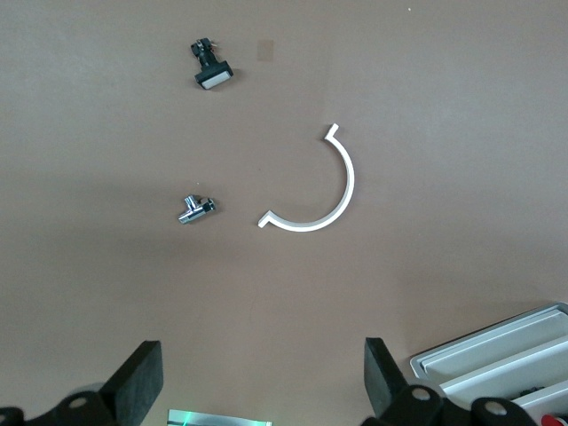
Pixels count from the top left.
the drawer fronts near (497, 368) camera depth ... 20.3 inches
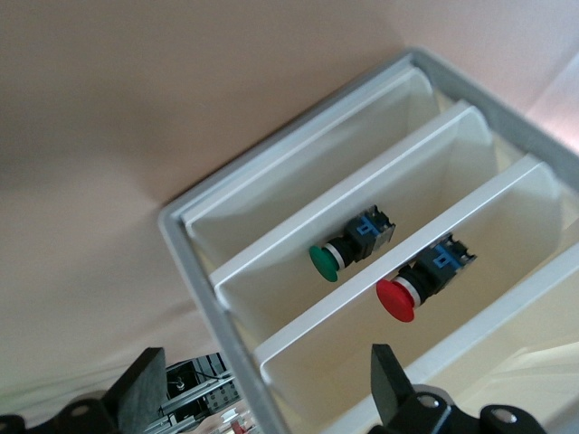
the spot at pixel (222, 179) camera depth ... 11.8 inches
